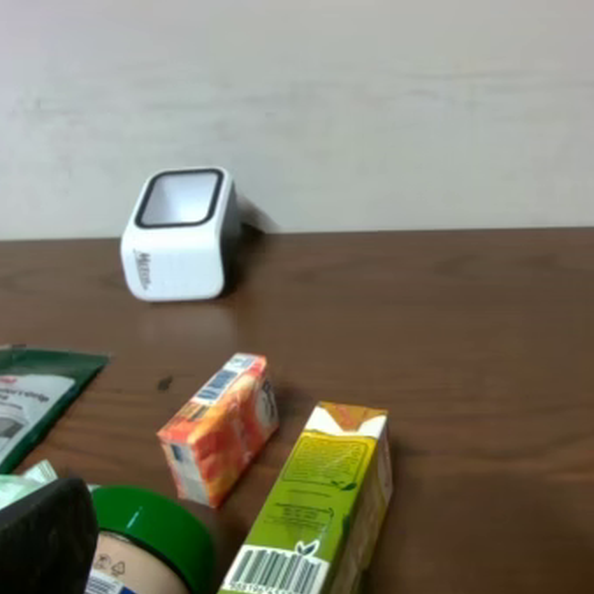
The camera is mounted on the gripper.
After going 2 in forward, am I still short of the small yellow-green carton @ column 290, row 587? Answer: yes
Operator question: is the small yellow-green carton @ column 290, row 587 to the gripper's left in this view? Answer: yes
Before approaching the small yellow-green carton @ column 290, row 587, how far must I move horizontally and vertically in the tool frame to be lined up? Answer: 1.1 in to the left, 4.0 in down
